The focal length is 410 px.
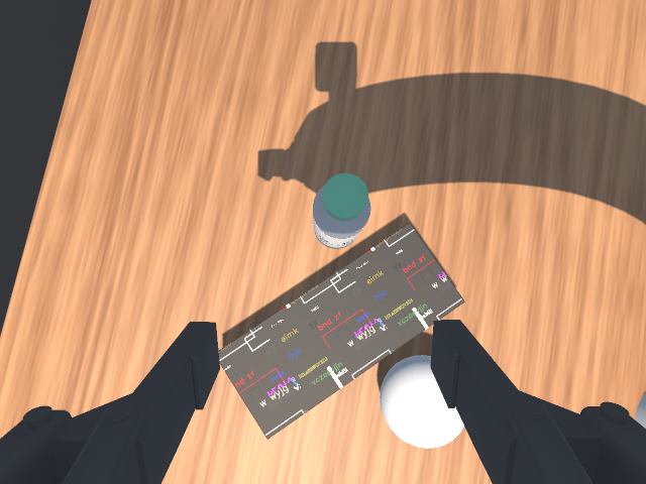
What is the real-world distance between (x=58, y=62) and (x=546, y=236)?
0.76 m

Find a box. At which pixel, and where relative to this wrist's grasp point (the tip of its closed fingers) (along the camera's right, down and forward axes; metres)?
[338, 330], offset (0.013, 0.047, 0.243)

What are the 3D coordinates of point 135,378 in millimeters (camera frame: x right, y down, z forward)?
(-177, 130, 393)

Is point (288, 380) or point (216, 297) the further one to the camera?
point (216, 297)

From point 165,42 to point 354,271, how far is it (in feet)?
1.01

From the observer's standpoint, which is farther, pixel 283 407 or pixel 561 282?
pixel 561 282

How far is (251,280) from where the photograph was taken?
0.40 metres

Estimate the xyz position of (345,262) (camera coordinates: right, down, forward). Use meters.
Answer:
(0.022, 0.020, 0.407)

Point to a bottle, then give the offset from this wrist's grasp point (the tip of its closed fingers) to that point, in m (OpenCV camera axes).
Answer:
[342,207], offset (0.012, -0.053, 0.149)

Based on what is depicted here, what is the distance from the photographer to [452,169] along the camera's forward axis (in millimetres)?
419

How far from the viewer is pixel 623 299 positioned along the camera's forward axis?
15.99 inches

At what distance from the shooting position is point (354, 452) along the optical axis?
387 mm

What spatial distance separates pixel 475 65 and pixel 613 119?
0.15 meters

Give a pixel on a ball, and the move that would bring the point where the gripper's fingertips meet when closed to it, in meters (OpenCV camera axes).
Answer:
(418,404), offset (0.074, 0.097, 0.201)

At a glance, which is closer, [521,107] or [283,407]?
[283,407]

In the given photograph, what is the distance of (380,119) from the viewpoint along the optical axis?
424mm

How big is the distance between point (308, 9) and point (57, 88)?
49.0cm

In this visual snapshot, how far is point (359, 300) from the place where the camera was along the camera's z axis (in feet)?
1.21

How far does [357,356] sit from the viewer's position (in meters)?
0.36

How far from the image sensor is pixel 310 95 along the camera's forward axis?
426 mm
